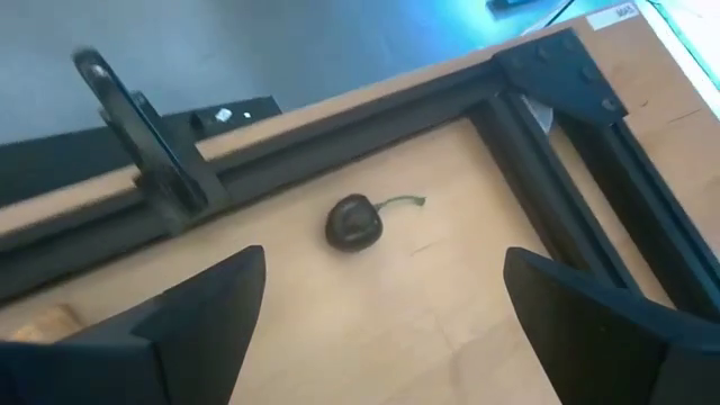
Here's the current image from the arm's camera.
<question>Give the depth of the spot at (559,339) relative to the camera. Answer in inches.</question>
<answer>3.1</answer>
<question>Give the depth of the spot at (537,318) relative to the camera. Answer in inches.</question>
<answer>3.5</answer>
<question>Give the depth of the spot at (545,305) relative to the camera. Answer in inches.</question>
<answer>3.3</answer>
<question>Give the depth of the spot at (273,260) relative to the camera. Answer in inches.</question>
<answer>3.7</answer>
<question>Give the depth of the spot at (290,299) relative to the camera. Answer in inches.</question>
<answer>6.3</answer>
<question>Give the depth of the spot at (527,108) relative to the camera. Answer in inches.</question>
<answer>7.8</answer>
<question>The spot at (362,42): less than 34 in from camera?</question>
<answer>Nope</answer>
